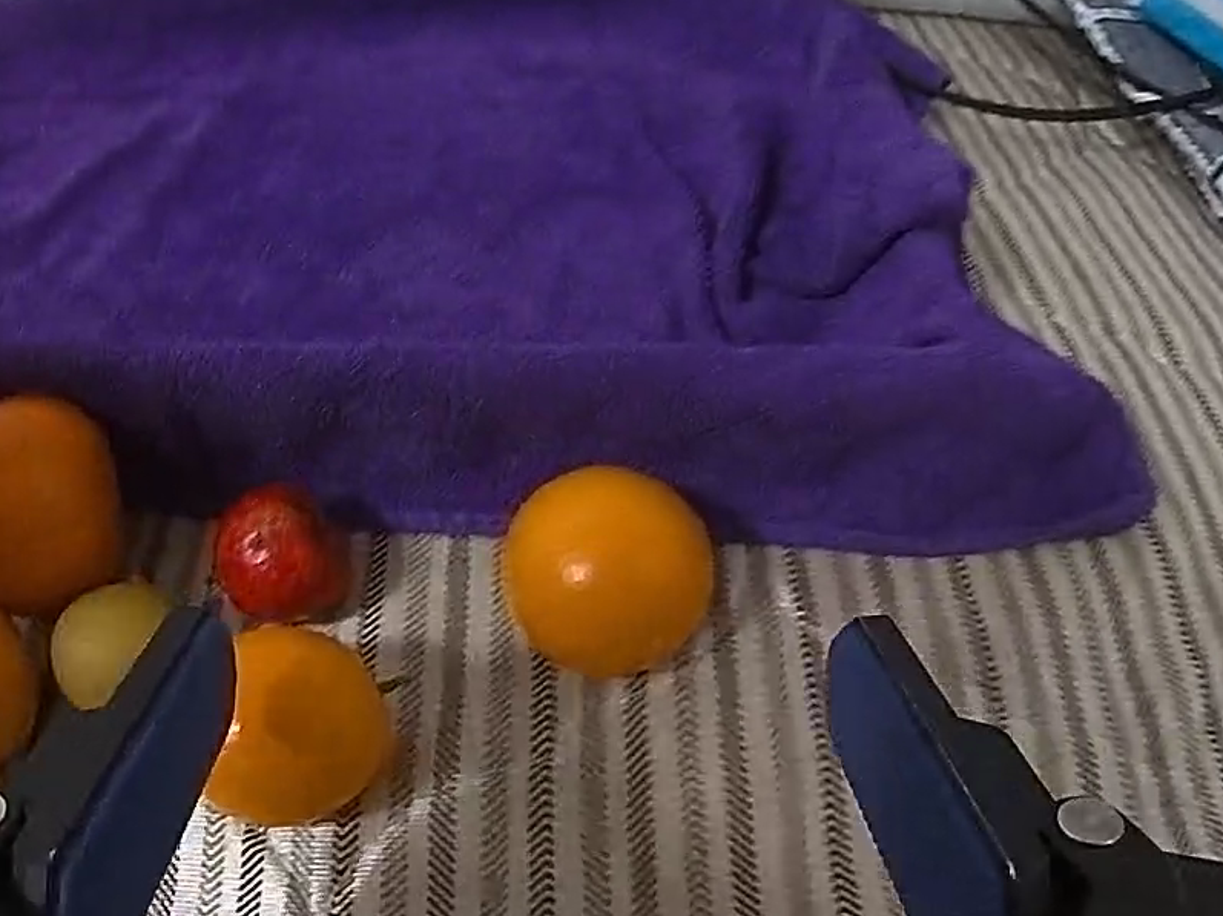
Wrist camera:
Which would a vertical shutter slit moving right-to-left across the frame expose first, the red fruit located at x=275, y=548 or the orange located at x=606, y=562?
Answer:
the orange
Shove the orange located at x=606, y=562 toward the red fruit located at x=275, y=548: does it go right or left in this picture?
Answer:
left
